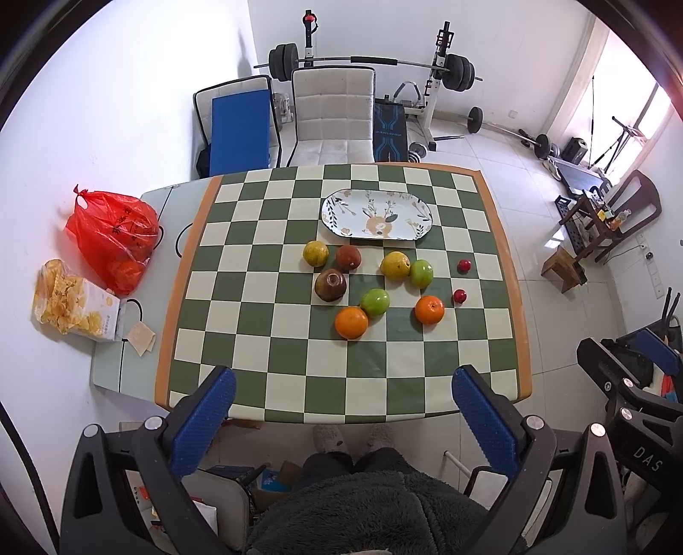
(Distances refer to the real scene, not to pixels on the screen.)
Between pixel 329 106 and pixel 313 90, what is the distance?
123 mm

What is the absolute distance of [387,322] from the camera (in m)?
0.544

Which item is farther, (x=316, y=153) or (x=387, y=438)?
(x=316, y=153)

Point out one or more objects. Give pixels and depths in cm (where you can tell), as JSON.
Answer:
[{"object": "empty oval deer-patterned plate", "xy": [376, 214], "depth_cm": 64.7}, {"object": "green-and-white checkered table", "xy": [265, 384], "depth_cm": 49.0}, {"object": "white chair", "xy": [333, 115], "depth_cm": 112.0}, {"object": "red plastic bag", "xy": [112, 239]}, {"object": "yellow fruit", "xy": [395, 265], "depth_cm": 54.0}]

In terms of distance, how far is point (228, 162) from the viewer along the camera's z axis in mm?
1054

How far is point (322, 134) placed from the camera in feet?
3.978

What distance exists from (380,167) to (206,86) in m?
1.186

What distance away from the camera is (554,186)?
1.816 metres

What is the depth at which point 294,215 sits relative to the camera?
0.656m

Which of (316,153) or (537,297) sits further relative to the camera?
(537,297)

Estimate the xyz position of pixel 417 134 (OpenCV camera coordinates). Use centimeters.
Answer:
(66.0, -138.2, 197.3)

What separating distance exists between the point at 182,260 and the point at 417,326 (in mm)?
616

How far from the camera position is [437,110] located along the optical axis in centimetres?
203.1

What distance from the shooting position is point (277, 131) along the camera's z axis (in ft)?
3.866

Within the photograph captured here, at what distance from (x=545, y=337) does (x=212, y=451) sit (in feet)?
6.499

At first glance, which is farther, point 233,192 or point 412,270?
point 233,192

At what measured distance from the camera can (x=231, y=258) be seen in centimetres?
60.5

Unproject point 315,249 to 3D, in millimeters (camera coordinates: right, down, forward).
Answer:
(-60, -87, 555)
